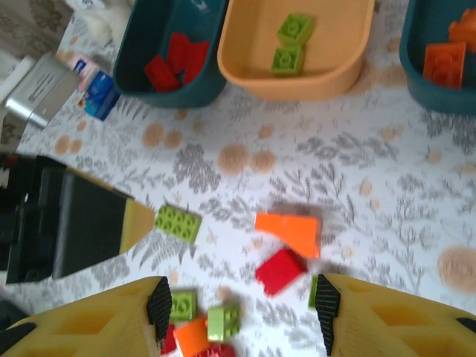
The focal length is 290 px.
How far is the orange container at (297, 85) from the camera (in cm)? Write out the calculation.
Physical size ~ 15.7 cm
Edges: (218, 50), (364, 50)
Apparent size = 364 - 218 = 146 px
Depth = focal length * physical size / apparent size = 290 * 15.7 / 146 = 31.2 cm
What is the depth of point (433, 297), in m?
0.253
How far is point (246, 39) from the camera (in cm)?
37.3
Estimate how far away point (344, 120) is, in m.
0.324
